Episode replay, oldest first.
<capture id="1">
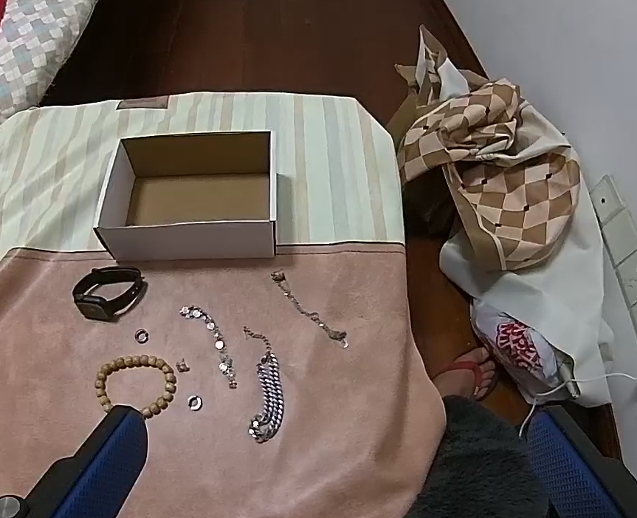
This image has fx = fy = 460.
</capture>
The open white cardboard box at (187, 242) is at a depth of 44.7 cm.
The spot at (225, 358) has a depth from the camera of 42.8 cm.
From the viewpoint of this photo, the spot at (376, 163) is 55.0 cm away.
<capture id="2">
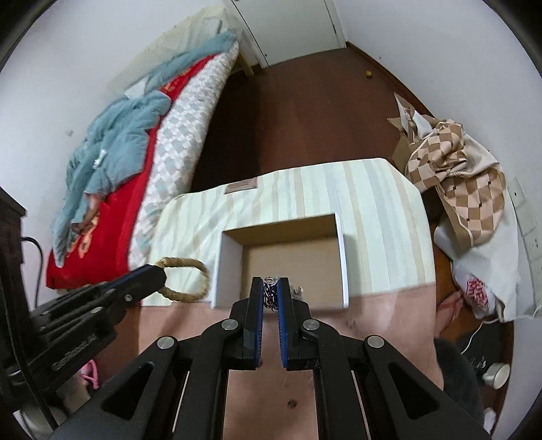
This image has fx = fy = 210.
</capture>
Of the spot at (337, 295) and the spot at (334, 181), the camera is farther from the spot at (334, 181).
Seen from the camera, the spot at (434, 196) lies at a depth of 52.9 cm.
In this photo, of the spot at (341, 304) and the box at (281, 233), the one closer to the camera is the spot at (341, 304).
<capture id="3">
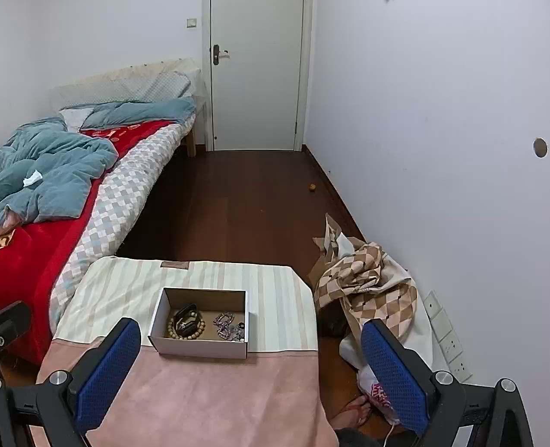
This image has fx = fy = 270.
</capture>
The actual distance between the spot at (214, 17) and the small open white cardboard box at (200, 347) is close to 240.8 cm.
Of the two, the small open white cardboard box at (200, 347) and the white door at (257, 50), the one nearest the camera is the small open white cardboard box.
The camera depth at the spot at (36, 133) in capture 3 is 95.0 cm.
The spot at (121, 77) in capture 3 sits 180.8 cm from the camera.
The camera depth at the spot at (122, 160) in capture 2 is 58.3 cm.
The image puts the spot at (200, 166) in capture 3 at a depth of 219.7 cm.
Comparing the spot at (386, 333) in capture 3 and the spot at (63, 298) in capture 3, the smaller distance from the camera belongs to the spot at (386, 333) in capture 3.
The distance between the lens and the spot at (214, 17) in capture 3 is 172.6 cm.
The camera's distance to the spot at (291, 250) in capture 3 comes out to 142.5 cm.
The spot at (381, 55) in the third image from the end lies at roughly 139.2 cm from the camera.
